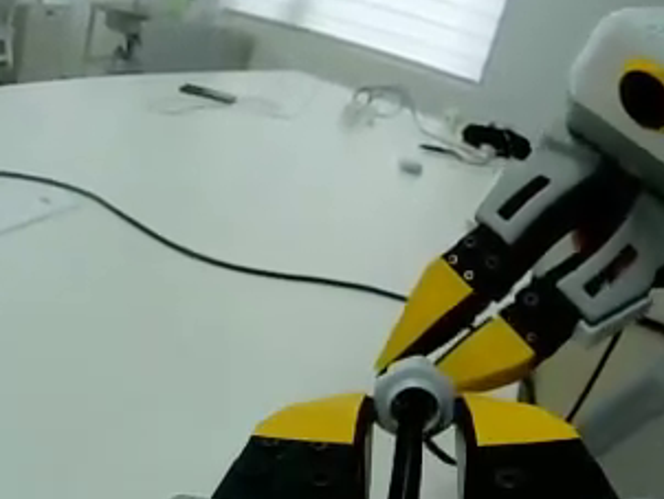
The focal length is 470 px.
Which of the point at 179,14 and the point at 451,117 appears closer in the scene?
the point at 451,117

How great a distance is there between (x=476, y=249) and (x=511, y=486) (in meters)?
0.11

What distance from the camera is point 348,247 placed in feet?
2.17

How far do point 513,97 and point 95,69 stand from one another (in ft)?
9.36

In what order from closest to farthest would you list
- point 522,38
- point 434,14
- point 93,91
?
point 93,91
point 522,38
point 434,14

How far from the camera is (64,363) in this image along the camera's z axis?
1.117 ft

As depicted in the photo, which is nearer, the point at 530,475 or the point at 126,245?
the point at 530,475

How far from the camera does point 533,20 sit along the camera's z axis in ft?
6.20

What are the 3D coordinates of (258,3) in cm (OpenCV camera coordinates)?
(-50.6, -148.7, 257.0)

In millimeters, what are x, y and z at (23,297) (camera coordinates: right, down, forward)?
(-306, 58, 385)

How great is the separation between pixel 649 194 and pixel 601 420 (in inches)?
9.10

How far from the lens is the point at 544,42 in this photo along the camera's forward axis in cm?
189.9

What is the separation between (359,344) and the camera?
18.74 inches

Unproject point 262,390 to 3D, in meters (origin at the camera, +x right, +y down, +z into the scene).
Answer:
(-0.062, 0.122, 0.389)

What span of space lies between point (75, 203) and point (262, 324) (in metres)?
0.32

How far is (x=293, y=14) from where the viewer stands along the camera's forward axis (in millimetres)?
2490

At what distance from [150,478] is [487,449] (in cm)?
28.2

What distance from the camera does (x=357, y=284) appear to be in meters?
0.58

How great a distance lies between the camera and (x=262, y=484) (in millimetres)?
76

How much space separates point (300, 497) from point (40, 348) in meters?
0.37

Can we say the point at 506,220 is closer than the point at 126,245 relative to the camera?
Yes

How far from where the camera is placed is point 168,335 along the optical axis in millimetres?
416

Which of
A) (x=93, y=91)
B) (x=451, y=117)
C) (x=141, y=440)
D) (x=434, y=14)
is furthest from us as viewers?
(x=434, y=14)
